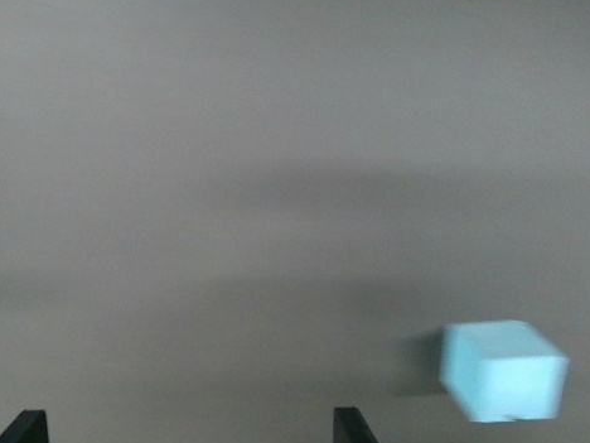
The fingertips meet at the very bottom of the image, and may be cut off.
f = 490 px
the blue block lateral side vs the fingertips: right
fingers to the blue block forward along the gripper's pointing direction: 204 millimetres
